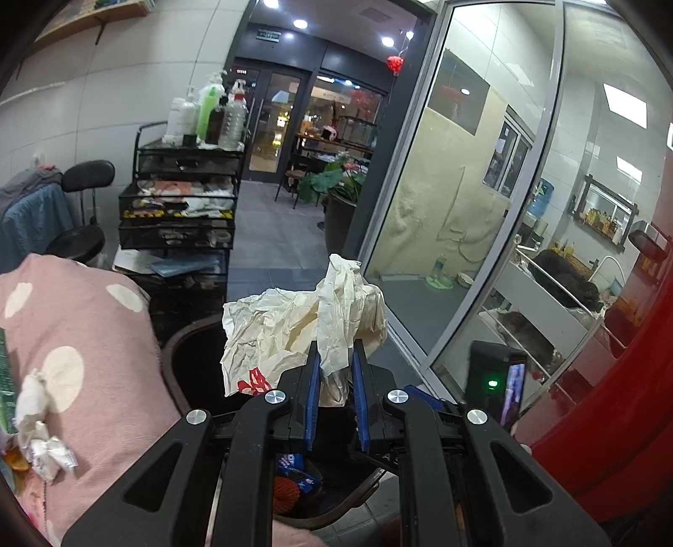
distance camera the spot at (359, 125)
3.9 m
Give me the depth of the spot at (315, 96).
3.5 m
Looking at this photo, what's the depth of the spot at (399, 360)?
1.3 m
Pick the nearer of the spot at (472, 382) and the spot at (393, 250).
the spot at (472, 382)
